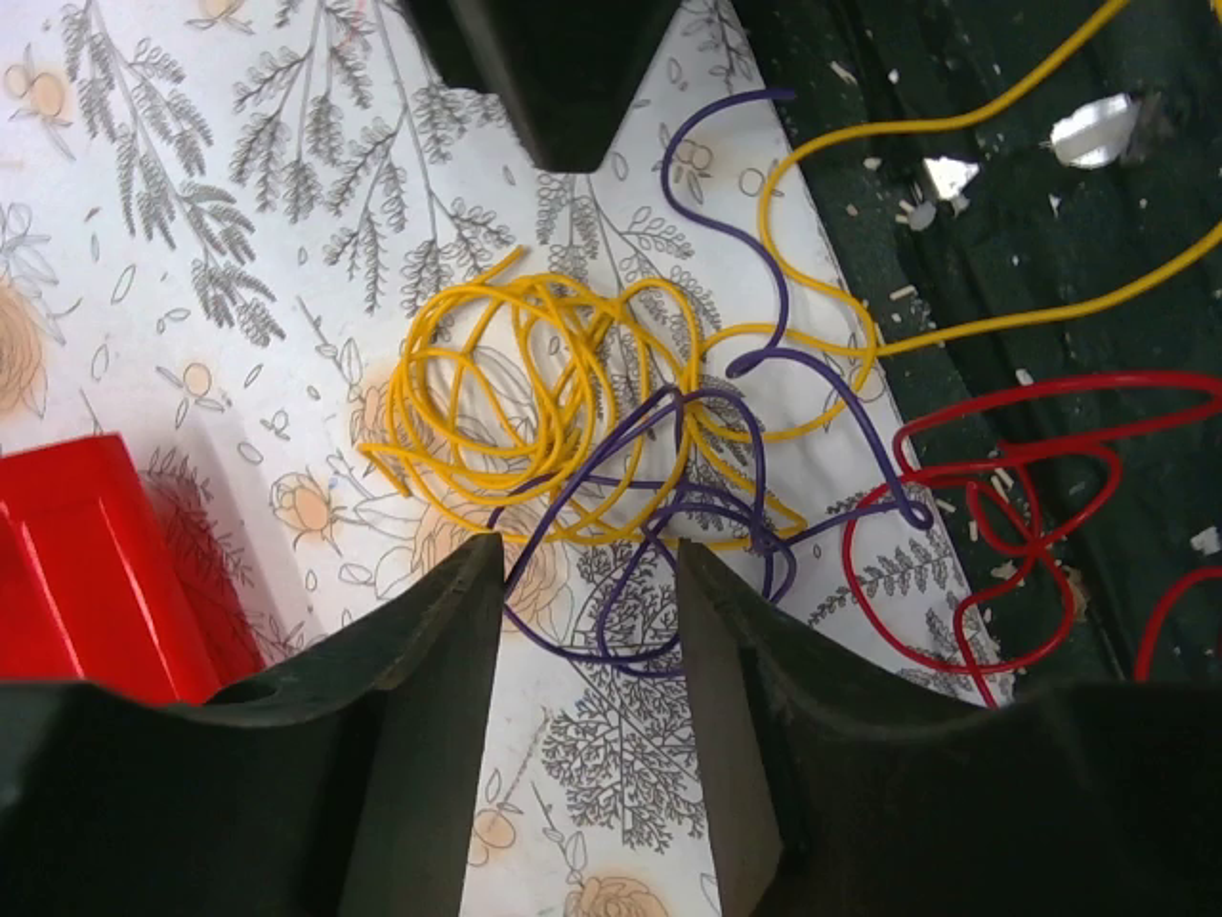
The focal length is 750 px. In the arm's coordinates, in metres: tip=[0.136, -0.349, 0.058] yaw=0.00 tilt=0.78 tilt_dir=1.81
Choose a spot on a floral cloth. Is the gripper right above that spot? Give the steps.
Floral cloth: pixel (243, 186)
Spot straight below the gripper: (624, 522)
Error right in the image ~ -0.104 m
Error up in the image ~ 0.085 m
Image right, in the arm's axes = (cos(yaw), sin(yaw)) = (cos(0.00), sin(0.00)) = (1.000, 0.000)
Image up, in the arm's axes = (-sin(yaw), cos(yaw)) = (0.000, 1.000)
Move = error right * image right + error up * image up = -0.104 * (1.000, 0.000) + 0.085 * (0.000, 1.000) = (-0.104, 0.085) m
New position = tip + move = (0.136, -0.349) + (-0.104, 0.085) = (0.032, -0.264) m
Length of the move = sqrt((-0.104)**2 + 0.085**2) = 0.134 m
Lined up (within 0.02 m)? 0.134 >= 0.02, so no
